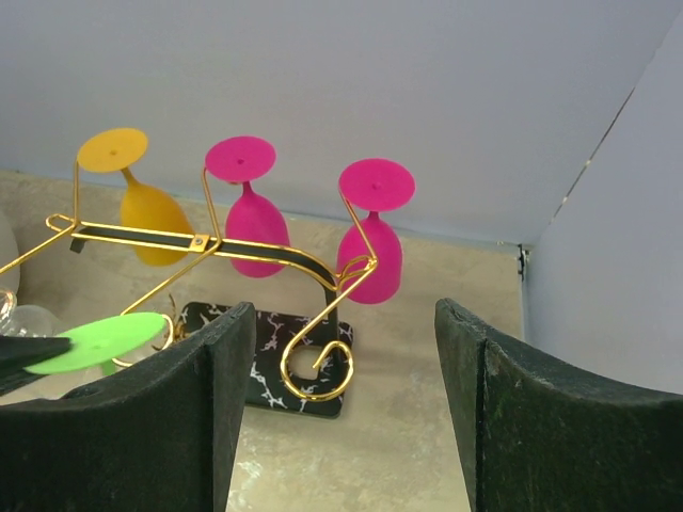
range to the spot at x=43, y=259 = 71 centimetres
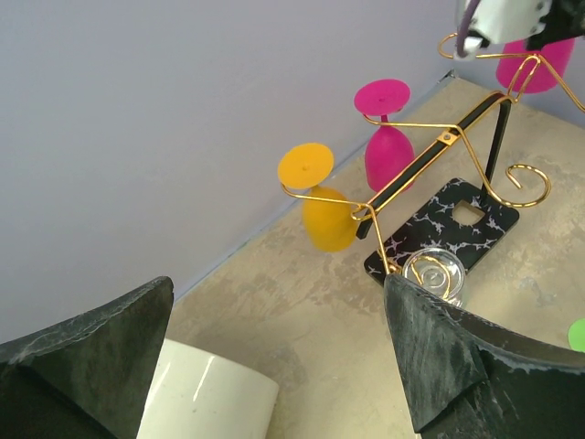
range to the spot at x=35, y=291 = 56 centimetres
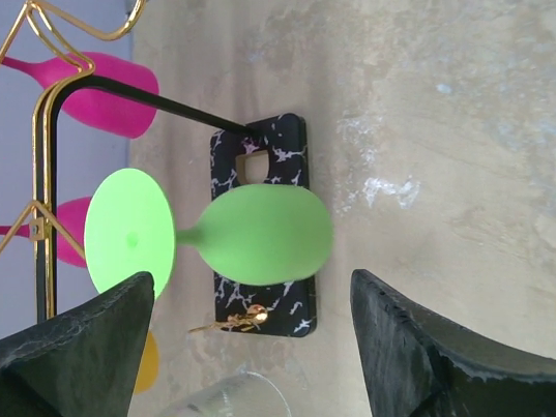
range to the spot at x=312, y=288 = 46 centimetres
